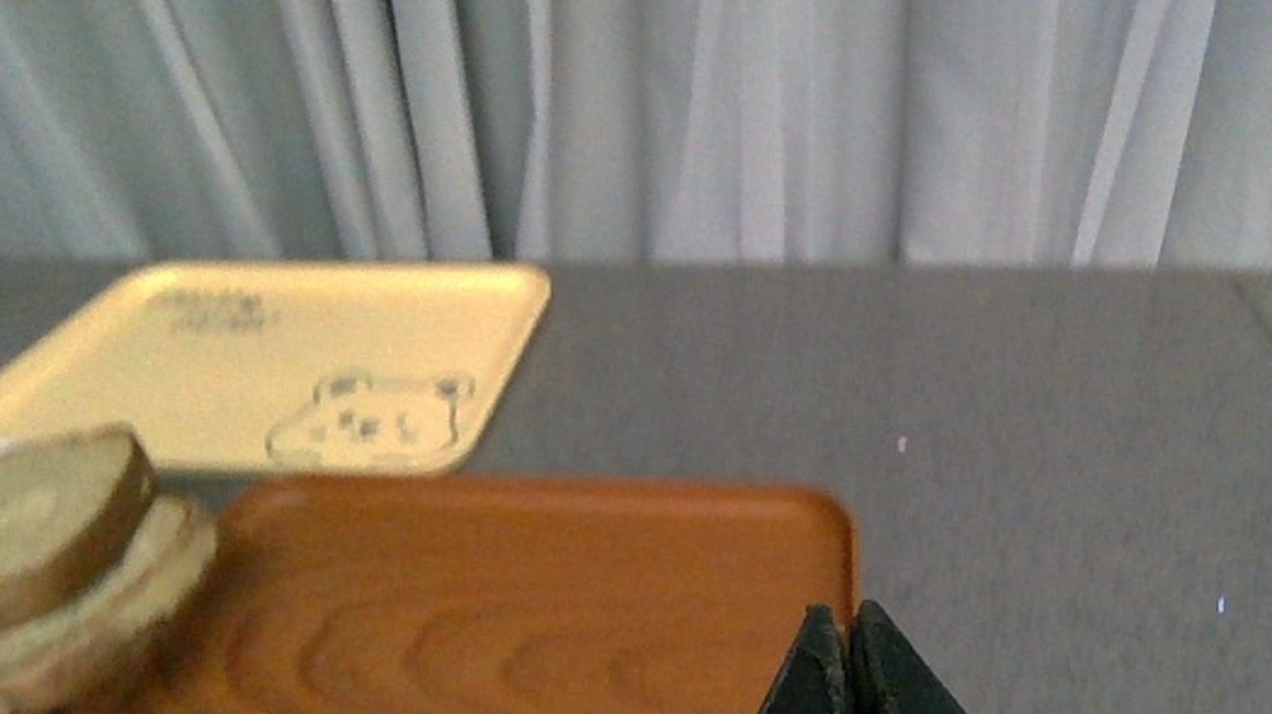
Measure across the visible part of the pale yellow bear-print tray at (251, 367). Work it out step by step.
Physical span ≈ 31.8 cm
Edge pixels: (8, 367), (513, 367)
Span in the image = 513 - 8 = 505 px
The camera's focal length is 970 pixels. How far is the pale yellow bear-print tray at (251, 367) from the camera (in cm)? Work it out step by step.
Depth = focal length × physical span / span in the image = 970 × 31.8 / 505 = 61.1 cm
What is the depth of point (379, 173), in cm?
68.3
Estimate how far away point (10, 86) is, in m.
0.664
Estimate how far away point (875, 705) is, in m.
0.082
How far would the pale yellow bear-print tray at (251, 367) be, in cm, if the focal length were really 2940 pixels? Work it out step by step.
Depth = focal length × physical span / span in the image = 2940 × 31.8 / 505 = 185.1 cm
